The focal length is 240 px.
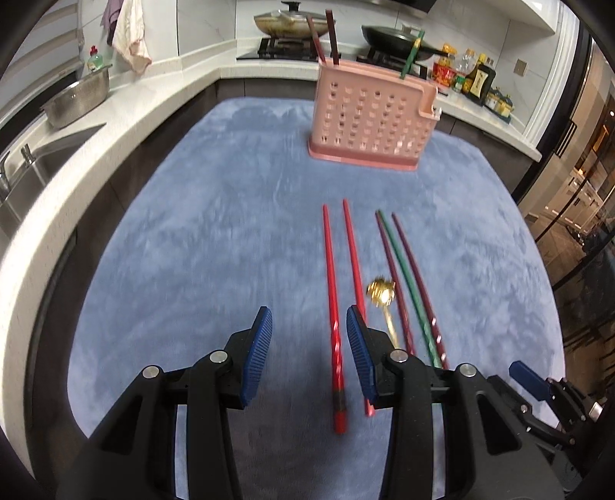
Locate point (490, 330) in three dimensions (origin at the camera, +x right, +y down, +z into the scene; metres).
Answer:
(0.214, 0.095, 0.204)

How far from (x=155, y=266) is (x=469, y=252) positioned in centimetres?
38.5

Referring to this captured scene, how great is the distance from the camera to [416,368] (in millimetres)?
68

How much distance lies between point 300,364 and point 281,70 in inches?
28.09

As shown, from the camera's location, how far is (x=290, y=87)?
0.592m

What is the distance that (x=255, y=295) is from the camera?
0.210 m

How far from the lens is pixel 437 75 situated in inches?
30.57

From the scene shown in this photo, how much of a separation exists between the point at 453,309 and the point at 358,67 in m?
0.342

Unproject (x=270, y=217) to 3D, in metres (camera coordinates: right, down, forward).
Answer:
(-0.043, -0.036, 0.263)

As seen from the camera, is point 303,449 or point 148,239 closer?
point 303,449

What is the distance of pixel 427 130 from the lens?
0.293 meters

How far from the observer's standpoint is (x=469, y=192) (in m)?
0.347

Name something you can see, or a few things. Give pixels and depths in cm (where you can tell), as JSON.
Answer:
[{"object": "glass door", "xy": [577, 192]}, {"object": "pink perforated utensil holder", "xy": [371, 117], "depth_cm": 27.4}, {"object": "sink", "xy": [34, 173]}, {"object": "green chopstick", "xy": [415, 298], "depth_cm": 22.1}, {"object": "gold spoon", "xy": [382, 303], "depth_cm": 21.7}, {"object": "steel bowl", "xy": [75, 102]}]

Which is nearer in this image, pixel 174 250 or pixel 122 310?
pixel 122 310

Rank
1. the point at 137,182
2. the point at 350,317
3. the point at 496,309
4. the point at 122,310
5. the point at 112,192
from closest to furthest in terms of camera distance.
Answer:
the point at 350,317
the point at 122,310
the point at 496,309
the point at 112,192
the point at 137,182

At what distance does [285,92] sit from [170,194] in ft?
1.766

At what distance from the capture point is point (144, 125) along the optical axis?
302 mm

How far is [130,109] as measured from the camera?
1.053 feet
